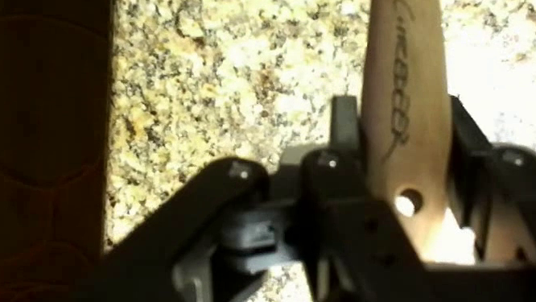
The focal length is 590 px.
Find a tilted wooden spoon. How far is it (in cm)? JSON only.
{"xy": [408, 31], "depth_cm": 15.4}
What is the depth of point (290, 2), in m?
0.376
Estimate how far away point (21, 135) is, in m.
1.312
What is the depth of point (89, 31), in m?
1.217
